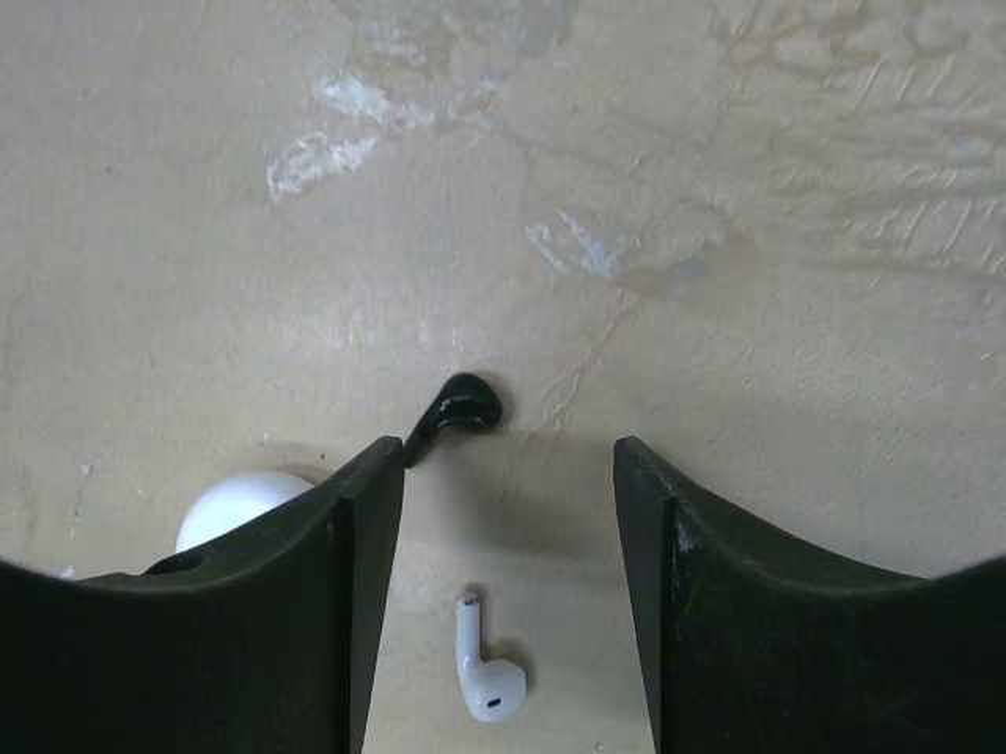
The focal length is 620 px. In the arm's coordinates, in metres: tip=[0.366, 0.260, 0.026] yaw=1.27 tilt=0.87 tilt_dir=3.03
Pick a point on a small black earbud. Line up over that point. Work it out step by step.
Small black earbud: at (466, 404)
Going straight down, the gripper lands at: (519, 444)
Offset right in the picture ≈ -0.013 m
Offset up in the picture ≈ 0.011 m
Picture right, in the arm's axes = (cos(yaw), sin(yaw)) = (cos(1.27), sin(1.27)) = (0.296, 0.955)
Picture up, in the arm's axes = (-sin(yaw), cos(yaw)) = (-0.955, 0.296)
Move = offset right * picture right + offset up * picture up = -0.013 * (0.296, 0.955) + 0.011 * (-0.955, 0.296) = (-0.014, -0.009) m
New position = tip + move = (0.366, 0.260) + (-0.014, -0.009) = (0.352, 0.251) m
Length of the move = sqrt((-0.014)^2 + (-0.009)^2) = 0.017 m
Already lined up (within 0.02 m)? 0.017 < 0.02, so yes
